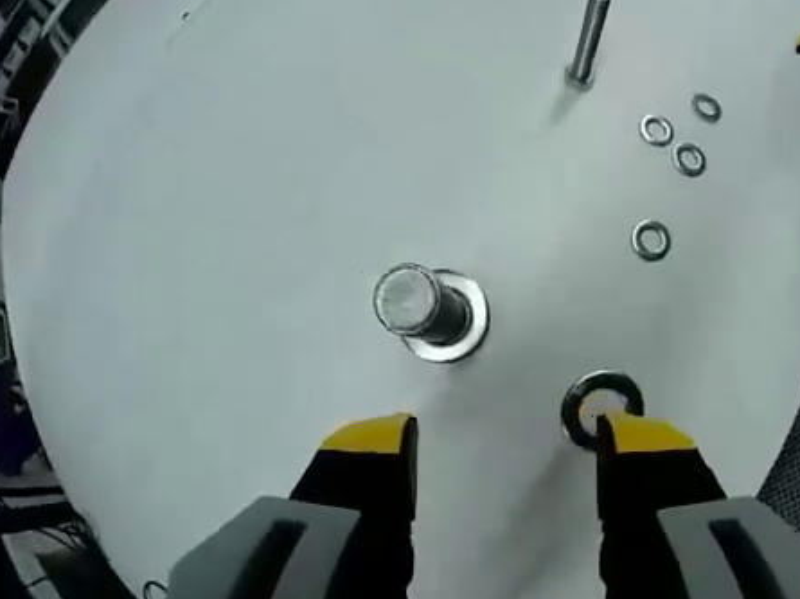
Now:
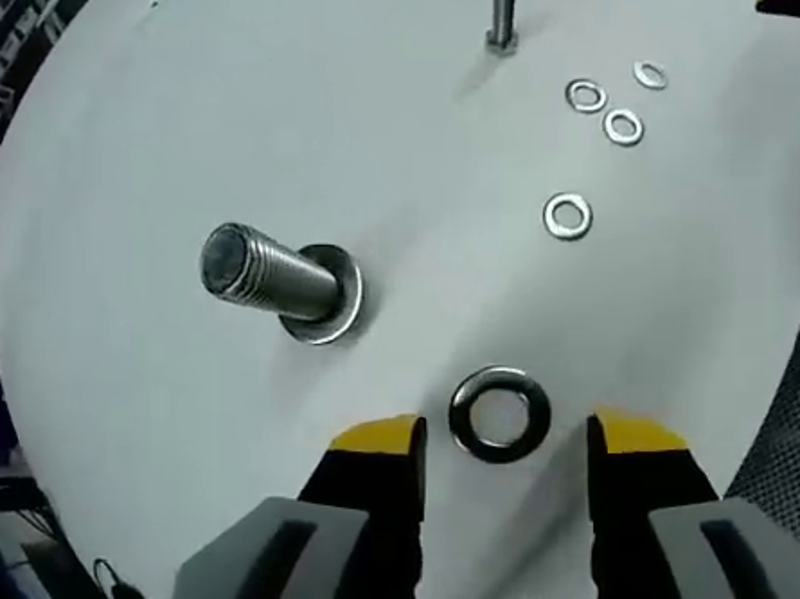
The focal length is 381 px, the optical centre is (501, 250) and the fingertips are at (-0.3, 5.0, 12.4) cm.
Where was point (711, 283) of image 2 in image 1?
[749, 295]
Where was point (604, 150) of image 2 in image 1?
[675, 179]
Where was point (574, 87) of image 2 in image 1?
[646, 121]
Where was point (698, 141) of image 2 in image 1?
[746, 167]
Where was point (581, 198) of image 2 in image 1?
[661, 224]
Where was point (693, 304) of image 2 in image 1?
[734, 315]
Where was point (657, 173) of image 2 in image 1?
[716, 197]
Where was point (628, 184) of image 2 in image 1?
[694, 208]
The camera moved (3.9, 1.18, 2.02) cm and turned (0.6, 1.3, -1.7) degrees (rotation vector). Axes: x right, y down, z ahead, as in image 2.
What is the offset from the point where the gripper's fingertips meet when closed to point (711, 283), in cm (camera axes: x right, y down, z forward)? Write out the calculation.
Same point in image 1: (749, 295)
Lens distortion: too large to triangulate
Depth by eye: about 14.2 cm
Right of the camera: about 8.8 cm
Down from the camera: about 1.4 cm
From the fingertips = (right, down, depth) - fingertips = (8.8, 1.4, 14.2) - (-0.3, 5.0, 12.4) = (9.1, -3.6, 1.8) cm
If I closed now, would that point be between the fingertips? no
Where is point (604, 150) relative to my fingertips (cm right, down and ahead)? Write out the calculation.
Same point in image 1: (675, 179)
Lens distortion: too large to triangulate
Depth by eye: about 15.5 cm
Right of the camera: about 4.4 cm
Down from the camera: about -4.3 cm
From the fingertips = (right, down, depth) - fingertips = (4.4, -4.3, 15.5) - (-0.3, 5.0, 12.4) = (4.7, -9.3, 3.1) cm
If I closed now, would that point be between the fingertips? no
